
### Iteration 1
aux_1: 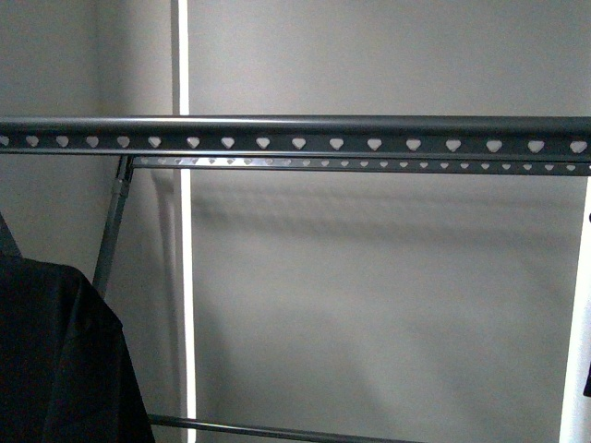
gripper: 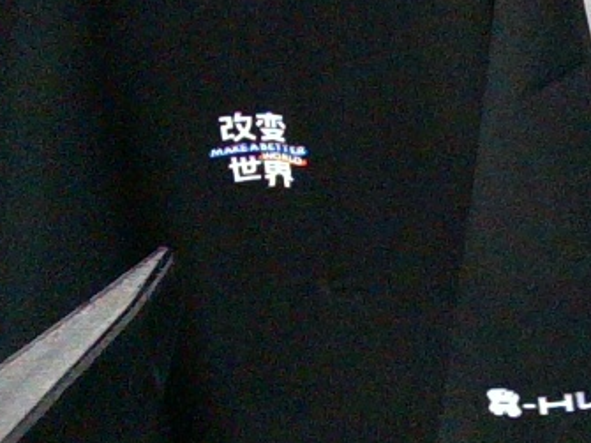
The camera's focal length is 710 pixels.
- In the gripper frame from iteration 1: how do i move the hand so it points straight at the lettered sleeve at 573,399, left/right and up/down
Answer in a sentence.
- For the TCP to aim directly at the lettered sleeve at 573,399, the required in-plane correction is 57 mm right and 148 mm down.

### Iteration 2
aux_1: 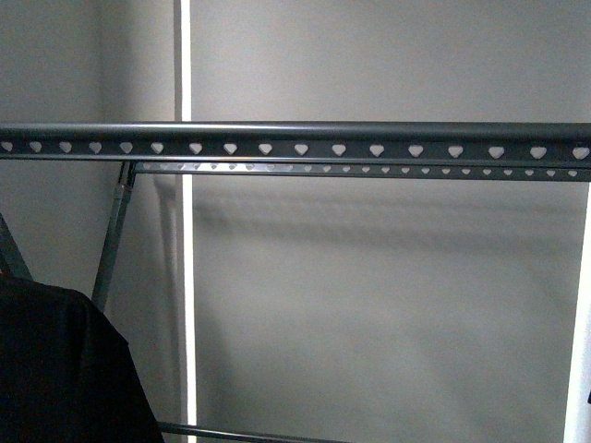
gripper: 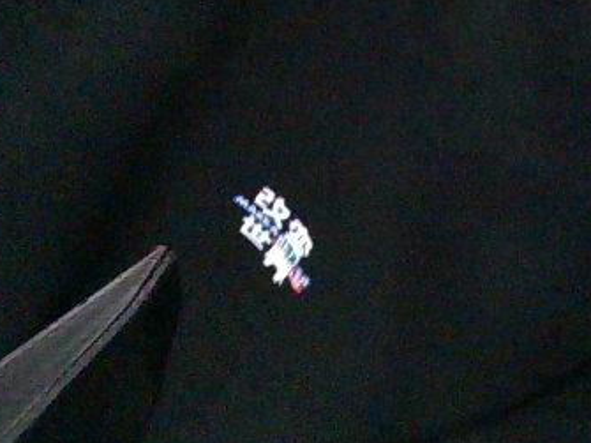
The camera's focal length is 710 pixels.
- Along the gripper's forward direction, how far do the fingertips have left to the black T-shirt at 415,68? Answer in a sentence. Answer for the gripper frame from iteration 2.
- The remaining forward travel before the fingers are even with the black T-shirt at 415,68 is 117 mm.
